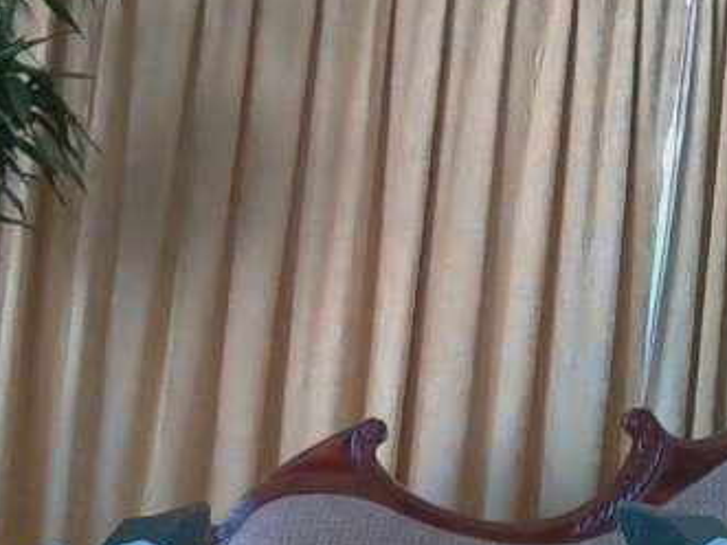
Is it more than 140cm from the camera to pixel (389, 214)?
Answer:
Yes
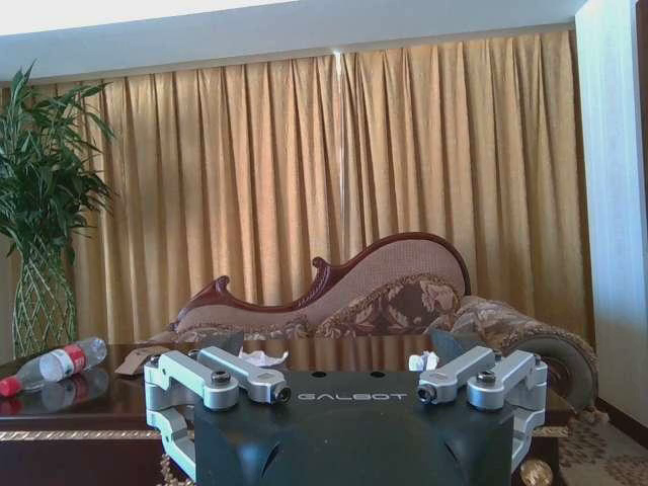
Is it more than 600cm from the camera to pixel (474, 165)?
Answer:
No
